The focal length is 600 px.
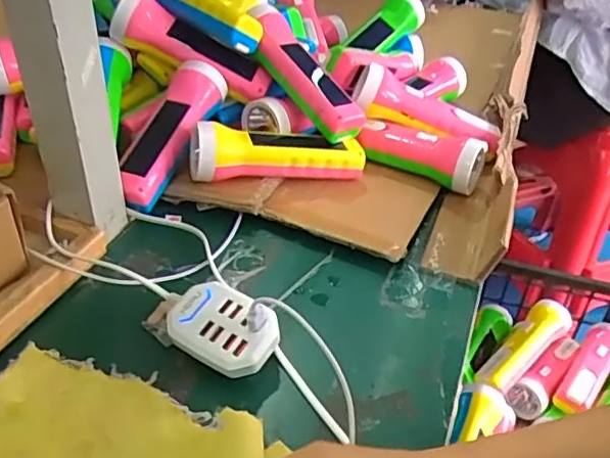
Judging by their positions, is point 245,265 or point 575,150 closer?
point 245,265

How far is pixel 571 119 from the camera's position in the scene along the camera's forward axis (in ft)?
4.13

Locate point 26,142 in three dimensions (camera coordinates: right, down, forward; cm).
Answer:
(-28.2, -8.7, 60.3)

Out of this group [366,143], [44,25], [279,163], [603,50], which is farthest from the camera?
[603,50]

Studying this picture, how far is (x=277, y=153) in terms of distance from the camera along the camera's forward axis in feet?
1.75

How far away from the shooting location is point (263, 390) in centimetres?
39.0

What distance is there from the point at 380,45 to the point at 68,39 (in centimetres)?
40.8

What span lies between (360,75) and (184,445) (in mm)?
415

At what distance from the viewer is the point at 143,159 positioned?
21.29 inches

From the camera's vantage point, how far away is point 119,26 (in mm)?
564

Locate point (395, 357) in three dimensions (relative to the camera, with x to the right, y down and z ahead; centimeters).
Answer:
(6.5, 9.1, 42.4)

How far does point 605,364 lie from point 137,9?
71.2 cm

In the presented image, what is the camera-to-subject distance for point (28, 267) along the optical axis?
0.44 m

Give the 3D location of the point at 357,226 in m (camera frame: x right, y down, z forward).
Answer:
(0.046, -0.002, 0.531)

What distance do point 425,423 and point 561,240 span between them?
1088 millimetres

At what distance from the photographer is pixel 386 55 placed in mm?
711

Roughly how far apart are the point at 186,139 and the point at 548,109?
37.27 inches

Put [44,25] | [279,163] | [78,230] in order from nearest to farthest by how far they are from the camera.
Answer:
[44,25], [78,230], [279,163]

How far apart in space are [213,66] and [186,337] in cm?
29.4

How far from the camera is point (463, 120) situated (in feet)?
2.00

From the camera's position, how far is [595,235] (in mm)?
1309

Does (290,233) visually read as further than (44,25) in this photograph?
Yes

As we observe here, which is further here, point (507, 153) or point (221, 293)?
point (507, 153)
